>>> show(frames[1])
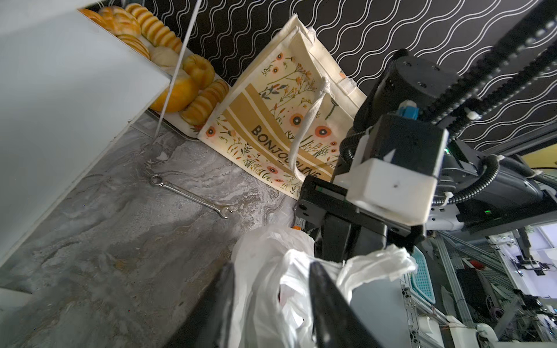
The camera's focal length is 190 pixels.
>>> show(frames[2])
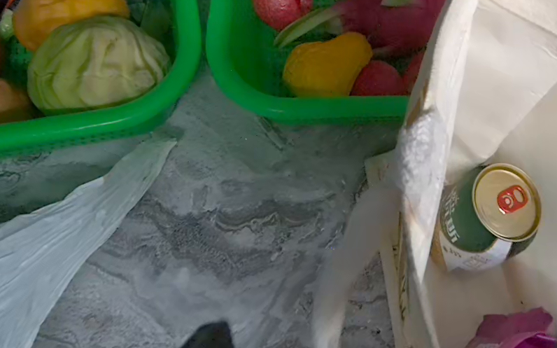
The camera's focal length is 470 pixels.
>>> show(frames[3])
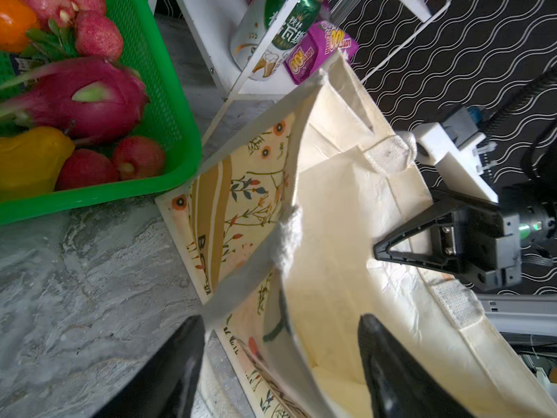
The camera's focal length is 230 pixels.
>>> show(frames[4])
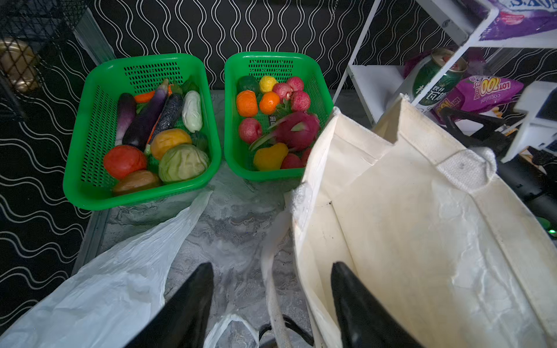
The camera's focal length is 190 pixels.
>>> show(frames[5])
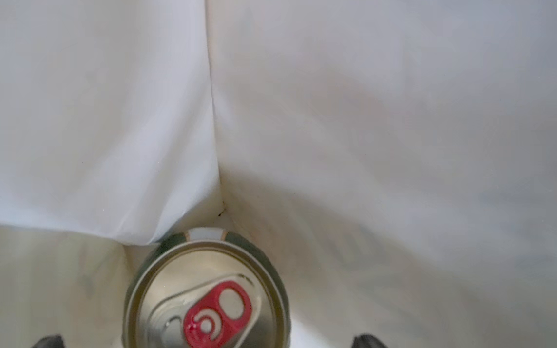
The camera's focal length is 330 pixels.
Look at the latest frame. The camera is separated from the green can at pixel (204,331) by 10.8 cm.
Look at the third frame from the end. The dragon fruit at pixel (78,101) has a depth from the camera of 25.2 cm.
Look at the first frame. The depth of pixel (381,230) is 14.9 cm.
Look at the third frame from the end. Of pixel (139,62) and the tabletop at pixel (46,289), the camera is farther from pixel (139,62).
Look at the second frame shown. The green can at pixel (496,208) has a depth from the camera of 31.7 cm.
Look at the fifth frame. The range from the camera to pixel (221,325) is 11.0 cm.
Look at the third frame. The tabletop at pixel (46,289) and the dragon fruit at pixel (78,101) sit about 18.8 cm from each other.
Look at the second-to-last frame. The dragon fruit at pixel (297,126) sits 44.7 cm from the camera.
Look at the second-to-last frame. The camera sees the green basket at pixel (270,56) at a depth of 55.6 cm.
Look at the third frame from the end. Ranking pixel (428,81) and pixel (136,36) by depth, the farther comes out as pixel (428,81).
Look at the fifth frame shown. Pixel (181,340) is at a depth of 10.7 cm.
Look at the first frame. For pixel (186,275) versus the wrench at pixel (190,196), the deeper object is the wrench at pixel (190,196).
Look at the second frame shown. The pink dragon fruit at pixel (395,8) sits 41.2 cm from the camera.
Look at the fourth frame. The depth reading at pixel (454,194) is 21.9 cm.
